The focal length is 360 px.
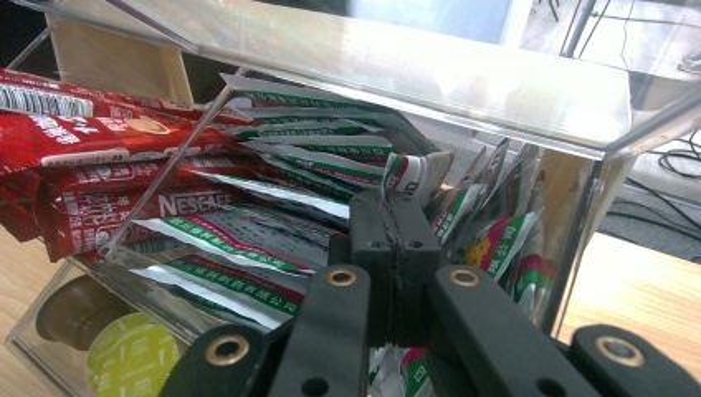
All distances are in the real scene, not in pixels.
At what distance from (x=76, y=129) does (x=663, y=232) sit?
5.930ft

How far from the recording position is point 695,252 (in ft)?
4.196

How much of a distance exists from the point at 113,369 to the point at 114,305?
0.191 feet

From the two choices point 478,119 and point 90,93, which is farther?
point 90,93

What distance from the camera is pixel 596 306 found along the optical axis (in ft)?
1.123

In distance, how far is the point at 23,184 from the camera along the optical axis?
0.116m

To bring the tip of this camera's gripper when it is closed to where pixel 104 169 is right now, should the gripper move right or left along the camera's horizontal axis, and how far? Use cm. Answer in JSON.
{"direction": "left", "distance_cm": 8.7}

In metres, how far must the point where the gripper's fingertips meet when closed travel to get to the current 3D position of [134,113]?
0.125

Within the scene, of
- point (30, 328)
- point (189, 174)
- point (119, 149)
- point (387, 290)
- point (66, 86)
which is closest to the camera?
point (387, 290)

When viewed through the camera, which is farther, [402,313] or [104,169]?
[104,169]

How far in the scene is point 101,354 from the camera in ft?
0.688

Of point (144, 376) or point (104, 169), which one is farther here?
point (144, 376)

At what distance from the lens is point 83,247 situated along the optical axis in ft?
0.381

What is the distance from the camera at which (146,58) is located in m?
0.241

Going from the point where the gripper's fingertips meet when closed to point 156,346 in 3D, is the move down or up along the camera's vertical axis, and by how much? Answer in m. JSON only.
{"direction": "down", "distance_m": 0.078}

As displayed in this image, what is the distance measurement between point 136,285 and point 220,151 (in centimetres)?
6.3

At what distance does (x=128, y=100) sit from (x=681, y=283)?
19.89 inches

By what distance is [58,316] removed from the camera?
23.5cm

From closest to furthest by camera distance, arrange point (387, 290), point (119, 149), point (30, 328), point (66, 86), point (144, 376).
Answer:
point (387, 290)
point (119, 149)
point (66, 86)
point (144, 376)
point (30, 328)

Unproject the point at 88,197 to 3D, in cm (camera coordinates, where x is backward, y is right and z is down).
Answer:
(-11.7, -8.6, 0.0)

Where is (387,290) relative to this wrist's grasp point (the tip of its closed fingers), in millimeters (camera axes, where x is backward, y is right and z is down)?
(34, -1, 14)

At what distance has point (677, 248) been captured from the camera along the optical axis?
1.301 m

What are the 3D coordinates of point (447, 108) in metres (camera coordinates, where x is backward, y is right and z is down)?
(-0.089, 0.024, -0.022)

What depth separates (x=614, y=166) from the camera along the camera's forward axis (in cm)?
9.4

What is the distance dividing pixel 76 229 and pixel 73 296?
16.9cm

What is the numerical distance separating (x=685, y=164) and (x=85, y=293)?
2237 mm

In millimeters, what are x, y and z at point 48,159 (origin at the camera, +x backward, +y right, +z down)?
(-96, -81, -10)
